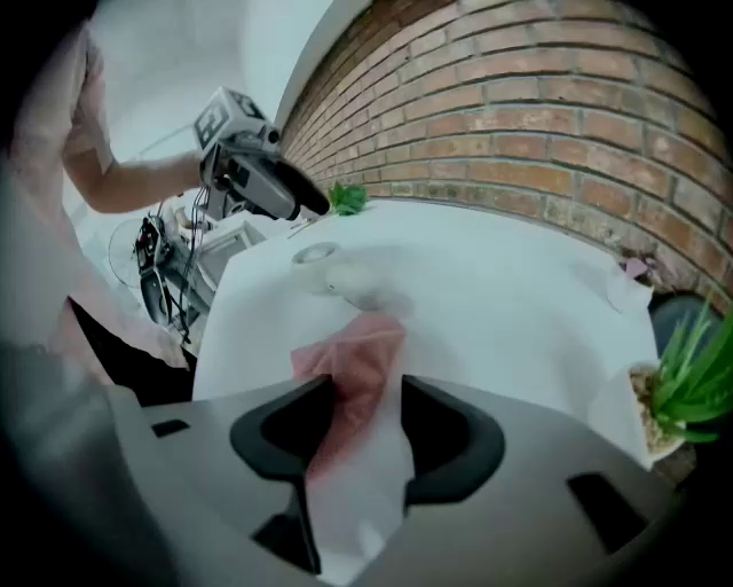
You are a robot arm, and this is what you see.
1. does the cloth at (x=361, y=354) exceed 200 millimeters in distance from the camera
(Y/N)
N
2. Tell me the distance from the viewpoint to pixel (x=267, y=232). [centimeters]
About 205.6 centimeters
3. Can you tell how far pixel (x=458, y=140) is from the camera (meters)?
About 0.307 meters
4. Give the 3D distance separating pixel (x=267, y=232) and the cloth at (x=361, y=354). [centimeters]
About 248.1 centimeters
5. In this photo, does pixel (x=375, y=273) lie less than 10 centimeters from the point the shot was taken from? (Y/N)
N
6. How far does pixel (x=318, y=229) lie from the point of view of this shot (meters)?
About 0.459 meters
